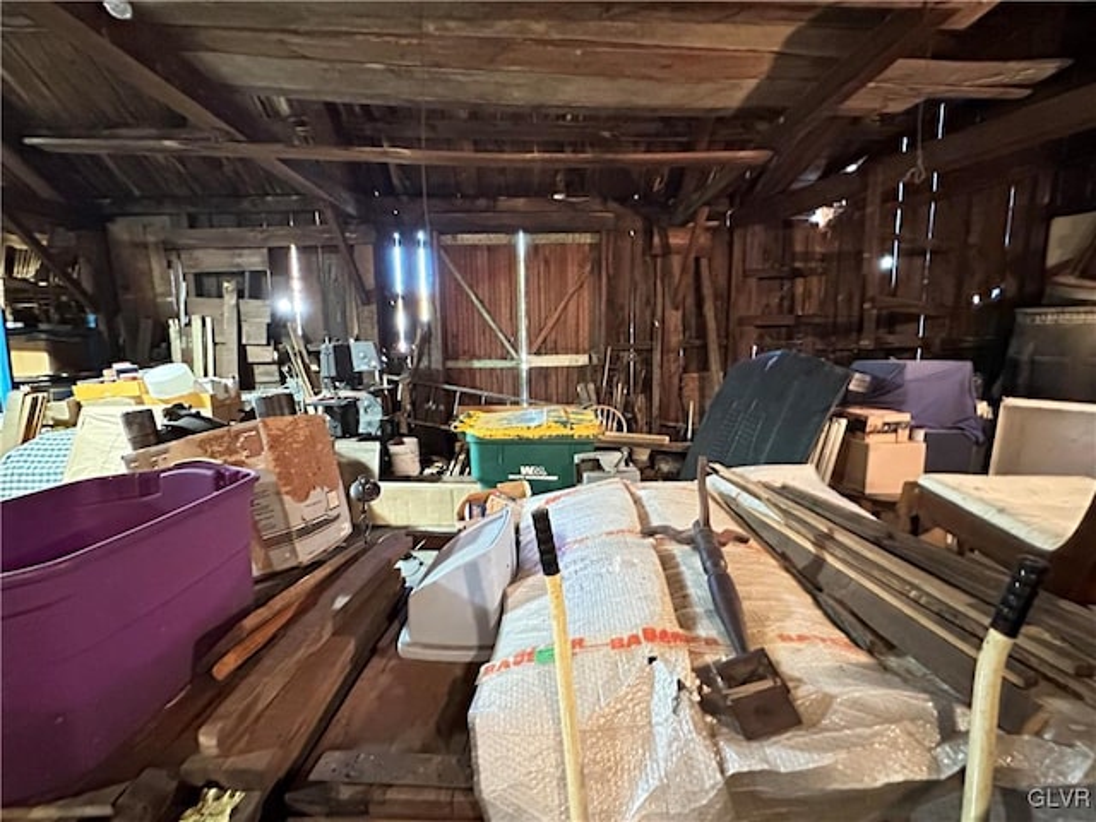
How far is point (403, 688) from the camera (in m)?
1.062
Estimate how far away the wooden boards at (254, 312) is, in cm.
562.9
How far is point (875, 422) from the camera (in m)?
2.936
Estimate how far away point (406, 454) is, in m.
4.492
